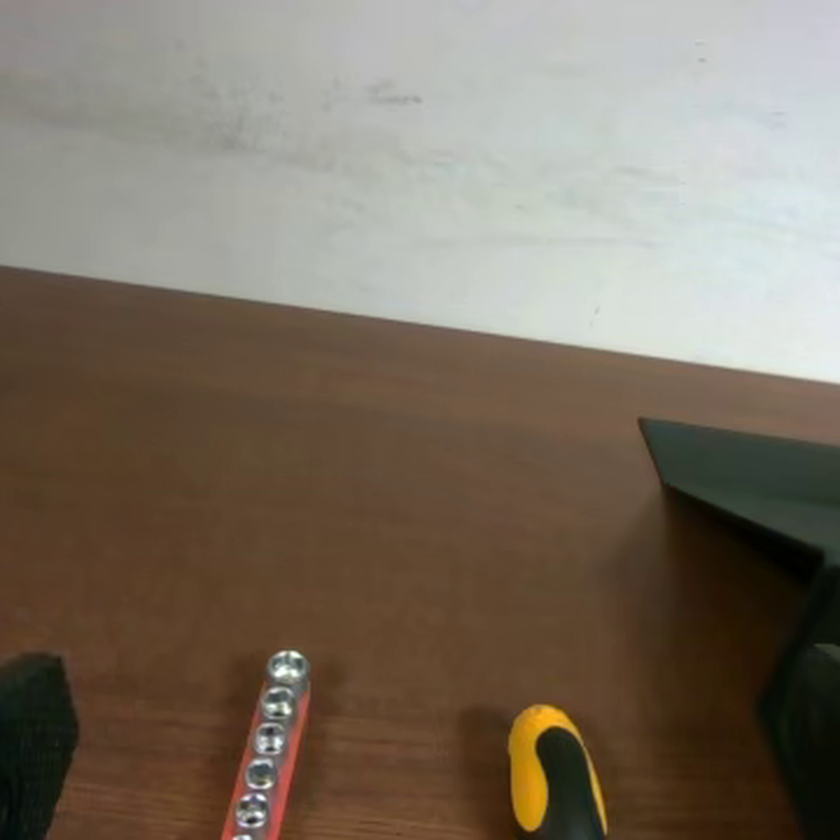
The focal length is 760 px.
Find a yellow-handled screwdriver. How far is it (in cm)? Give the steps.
Position in the image: (556, 782)
Edges: (513, 775), (594, 770)
Span in the image = √((594 − 513)² + (775 − 770)²) = 81 px
Actual span ≈ 2.7 cm
Depth = focal length × actual span / span in the image = 760 × 2.7 / 81 = 25.3 cm
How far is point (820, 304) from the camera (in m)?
0.621
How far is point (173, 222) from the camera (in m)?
0.590
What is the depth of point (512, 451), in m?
0.478
